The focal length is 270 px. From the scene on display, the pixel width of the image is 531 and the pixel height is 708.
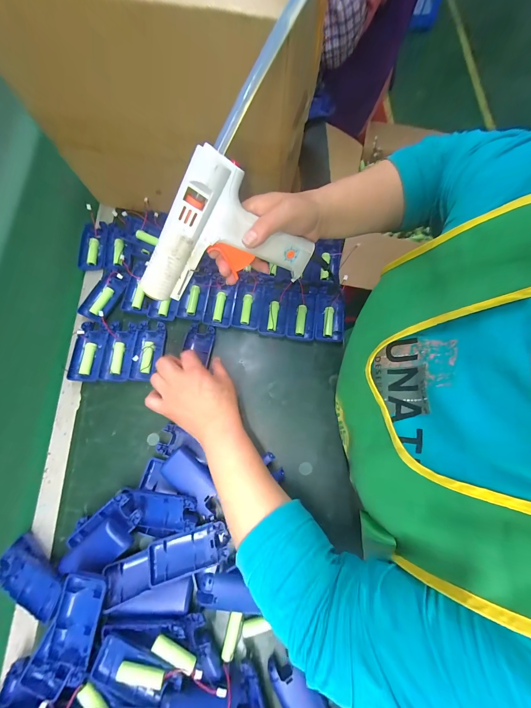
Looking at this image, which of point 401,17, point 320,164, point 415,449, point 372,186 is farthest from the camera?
point 320,164

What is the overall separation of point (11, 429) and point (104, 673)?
1.354 feet

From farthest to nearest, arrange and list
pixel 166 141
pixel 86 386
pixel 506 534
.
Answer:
pixel 86 386
pixel 166 141
pixel 506 534

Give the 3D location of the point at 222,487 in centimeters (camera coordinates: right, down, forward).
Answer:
(-4.8, 14.9, 29.8)

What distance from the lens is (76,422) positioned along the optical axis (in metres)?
0.40

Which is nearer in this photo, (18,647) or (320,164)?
(18,647)

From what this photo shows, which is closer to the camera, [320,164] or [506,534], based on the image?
[506,534]

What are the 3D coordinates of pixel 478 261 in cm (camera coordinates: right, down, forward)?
(16.8, -7.3, 21.0)

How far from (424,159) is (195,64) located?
0.26 m

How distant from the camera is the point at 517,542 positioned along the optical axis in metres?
0.15

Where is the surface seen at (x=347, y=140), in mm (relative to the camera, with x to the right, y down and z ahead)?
(236, -611, 765)

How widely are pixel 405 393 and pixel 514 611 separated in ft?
0.50

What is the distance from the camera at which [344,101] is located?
0.70 metres

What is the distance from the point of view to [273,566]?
0.25 metres

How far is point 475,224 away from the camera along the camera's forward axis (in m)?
0.21

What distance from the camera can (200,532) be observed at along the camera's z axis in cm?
34.9

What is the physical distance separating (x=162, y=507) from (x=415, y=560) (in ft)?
0.96

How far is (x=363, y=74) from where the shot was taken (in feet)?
2.04

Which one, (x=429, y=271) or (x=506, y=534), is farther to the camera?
(x=429, y=271)

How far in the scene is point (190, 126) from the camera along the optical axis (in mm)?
336

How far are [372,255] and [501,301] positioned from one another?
0.42 m

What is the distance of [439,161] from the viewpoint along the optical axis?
301 millimetres

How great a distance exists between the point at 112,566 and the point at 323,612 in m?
0.26
